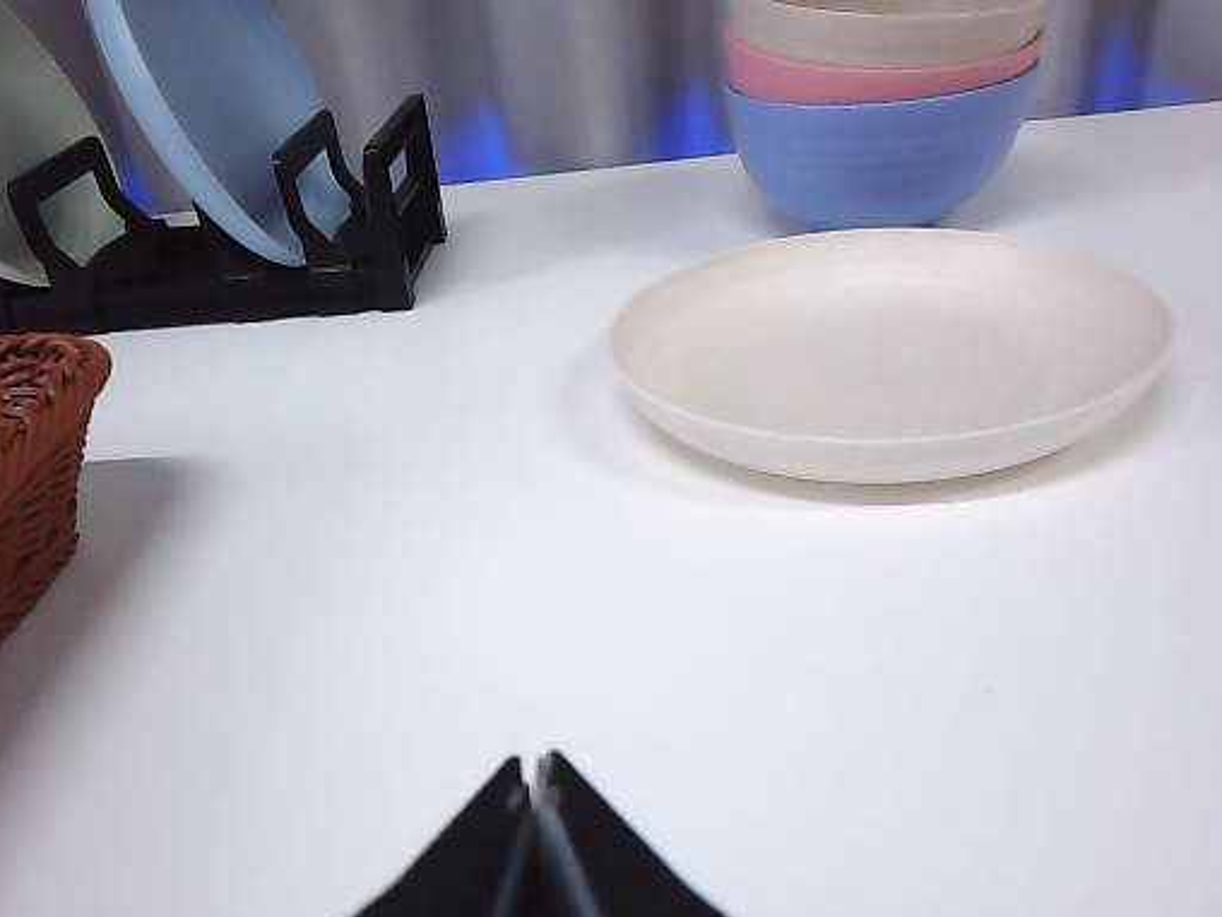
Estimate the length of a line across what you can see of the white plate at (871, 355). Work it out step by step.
True size ≈ 19.3 cm
Edge pixels: (617, 356), (1167, 356)
Size in the image = 1167 - 617 = 550 px
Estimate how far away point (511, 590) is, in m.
0.349
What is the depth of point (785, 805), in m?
0.261
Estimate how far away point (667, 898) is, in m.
0.093
